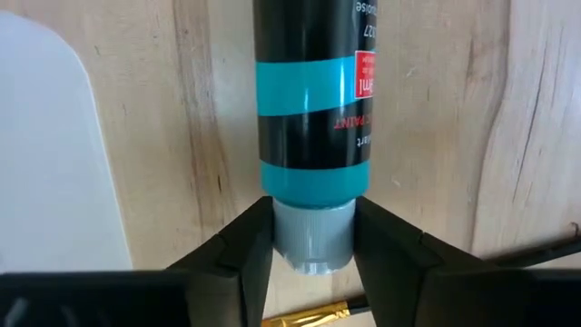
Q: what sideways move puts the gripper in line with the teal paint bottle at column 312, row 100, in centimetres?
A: Centering the tool tip on the teal paint bottle calls for a sideways translation of 0.4 centimeters to the left.
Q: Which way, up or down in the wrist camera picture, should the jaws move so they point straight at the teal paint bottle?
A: Pointing the TCP at the teal paint bottle means moving it in the image up.
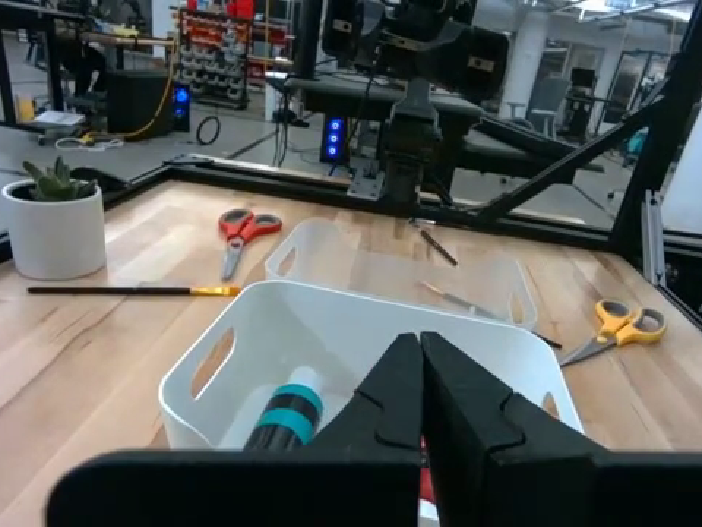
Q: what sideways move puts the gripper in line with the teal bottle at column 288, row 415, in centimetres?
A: Centering the tool tip on the teal bottle at column 288, row 415 calls for a sideways translation of 5.9 centimeters to the left.
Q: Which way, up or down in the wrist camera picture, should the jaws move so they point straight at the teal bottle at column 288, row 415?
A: Pointing the TCP at the teal bottle at column 288, row 415 means moving it in the image down.
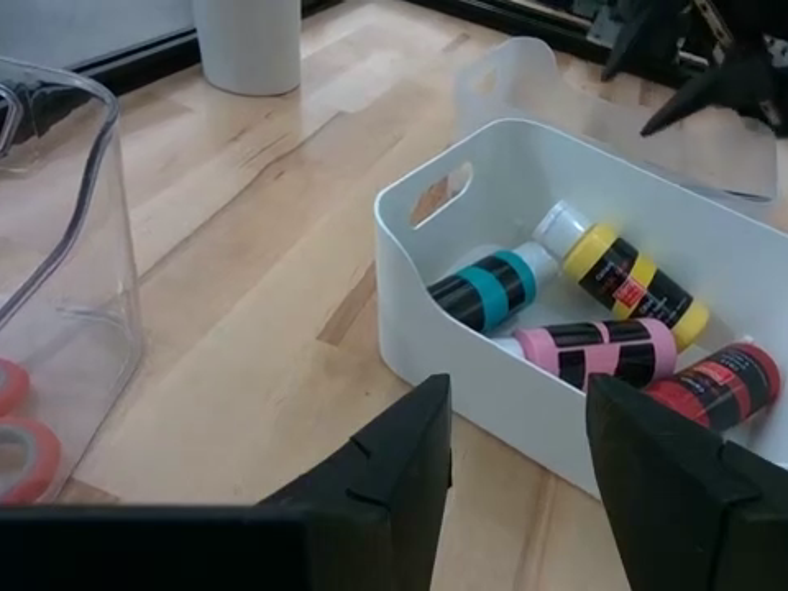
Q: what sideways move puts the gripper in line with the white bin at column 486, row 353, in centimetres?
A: Centering the tool tip on the white bin at column 486, row 353 calls for a sideways translation of 0.6 centimeters to the left.
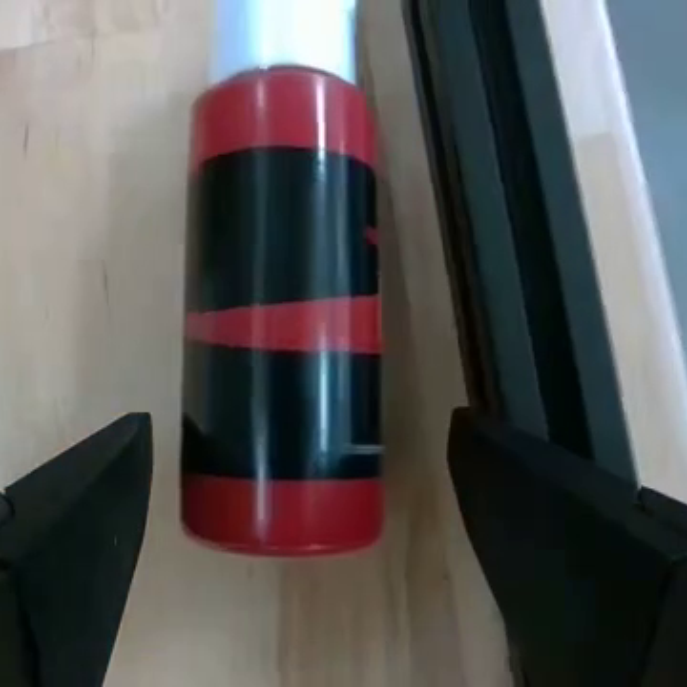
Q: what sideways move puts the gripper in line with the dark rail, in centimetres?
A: Centering the tool tip on the dark rail calls for a sideways translation of 3.3 centimeters to the right.
